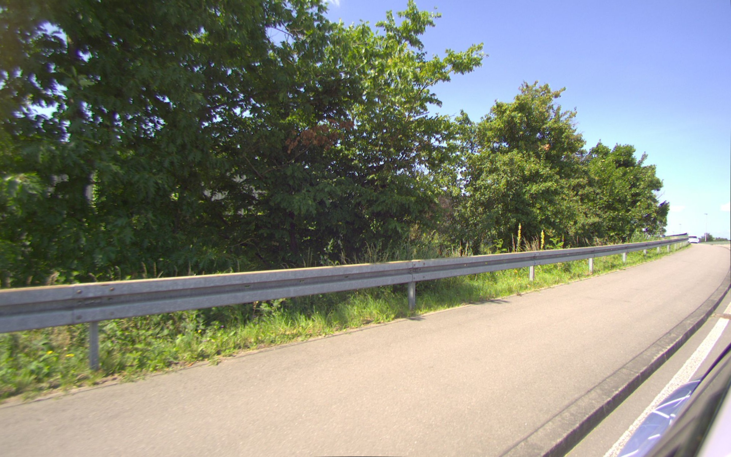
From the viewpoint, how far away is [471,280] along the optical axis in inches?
345

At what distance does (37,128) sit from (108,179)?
1368 millimetres

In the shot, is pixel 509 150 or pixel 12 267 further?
pixel 509 150

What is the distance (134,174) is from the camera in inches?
200

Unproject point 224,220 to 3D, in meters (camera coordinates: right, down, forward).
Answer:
(-3.83, -0.09, 10.64)

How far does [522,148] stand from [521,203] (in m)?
2.43

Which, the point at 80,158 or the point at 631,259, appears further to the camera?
the point at 631,259

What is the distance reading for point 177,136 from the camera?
5.97 m

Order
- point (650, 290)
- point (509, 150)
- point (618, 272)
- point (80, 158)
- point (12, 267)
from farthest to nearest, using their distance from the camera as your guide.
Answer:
point (509, 150) > point (618, 272) > point (650, 290) > point (80, 158) > point (12, 267)

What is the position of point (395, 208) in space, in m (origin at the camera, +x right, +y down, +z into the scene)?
(0.87, -0.38, 9.52)

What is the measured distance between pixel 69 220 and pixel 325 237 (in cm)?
679

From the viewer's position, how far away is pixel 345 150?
33.3 feet

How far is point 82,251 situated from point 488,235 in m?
12.1

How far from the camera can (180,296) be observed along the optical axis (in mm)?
19761

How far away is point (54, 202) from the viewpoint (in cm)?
487

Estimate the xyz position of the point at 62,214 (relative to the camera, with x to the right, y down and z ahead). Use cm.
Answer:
(-412, -13, 522)

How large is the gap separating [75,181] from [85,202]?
0.95 feet

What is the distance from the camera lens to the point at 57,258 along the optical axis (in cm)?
474

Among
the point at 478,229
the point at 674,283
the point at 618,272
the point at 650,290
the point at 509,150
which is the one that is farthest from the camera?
the point at 509,150

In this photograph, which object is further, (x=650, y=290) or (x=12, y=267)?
(x=650, y=290)

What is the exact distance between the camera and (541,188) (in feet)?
44.6

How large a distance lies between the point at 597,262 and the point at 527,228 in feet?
7.96

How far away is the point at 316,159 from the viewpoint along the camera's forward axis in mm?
10114
